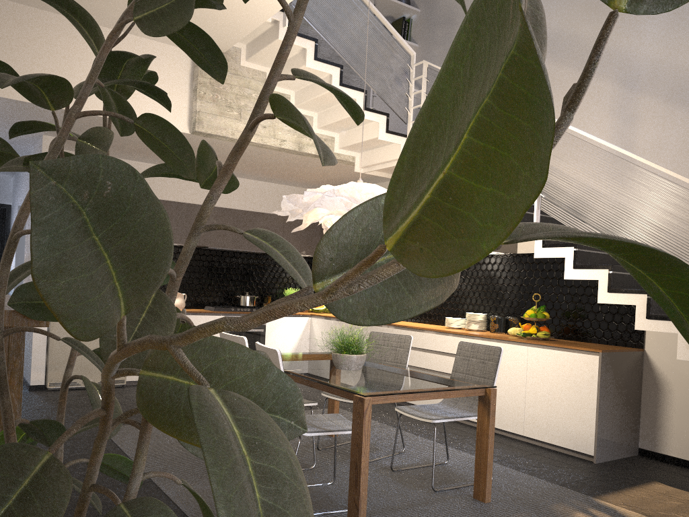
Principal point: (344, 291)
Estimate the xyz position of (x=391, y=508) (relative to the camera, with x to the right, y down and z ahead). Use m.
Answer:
(0.27, 1.25, 3.44)

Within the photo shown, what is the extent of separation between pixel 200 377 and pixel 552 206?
15.1ft

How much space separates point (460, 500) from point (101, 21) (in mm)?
5006

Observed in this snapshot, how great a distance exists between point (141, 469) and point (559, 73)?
5968 mm

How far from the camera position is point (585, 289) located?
544 centimetres

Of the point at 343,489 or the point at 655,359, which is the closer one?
the point at 343,489

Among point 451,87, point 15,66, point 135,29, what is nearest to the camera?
point 451,87

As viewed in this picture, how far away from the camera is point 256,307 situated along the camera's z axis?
8088mm

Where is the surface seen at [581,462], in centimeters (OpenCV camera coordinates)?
(184, 134, 465)

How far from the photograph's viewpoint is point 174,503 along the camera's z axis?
11.0ft

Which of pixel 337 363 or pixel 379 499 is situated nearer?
pixel 379 499

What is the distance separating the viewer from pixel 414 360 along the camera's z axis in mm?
6456

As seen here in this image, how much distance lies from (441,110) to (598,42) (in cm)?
13

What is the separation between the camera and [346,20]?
568cm

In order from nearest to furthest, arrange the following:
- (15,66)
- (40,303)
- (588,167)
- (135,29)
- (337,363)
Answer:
(40,303) → (337,363) → (588,167) → (15,66) → (135,29)

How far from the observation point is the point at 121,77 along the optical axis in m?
1.33

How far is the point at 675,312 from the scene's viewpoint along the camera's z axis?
0.52 metres

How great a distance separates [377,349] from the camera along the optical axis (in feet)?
16.0

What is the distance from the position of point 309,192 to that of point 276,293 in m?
5.10

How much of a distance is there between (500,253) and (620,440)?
216cm

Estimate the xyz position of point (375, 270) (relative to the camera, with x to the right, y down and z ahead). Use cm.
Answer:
(2, -2, 45)

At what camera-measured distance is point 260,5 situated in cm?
490

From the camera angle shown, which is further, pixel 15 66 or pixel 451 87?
pixel 15 66
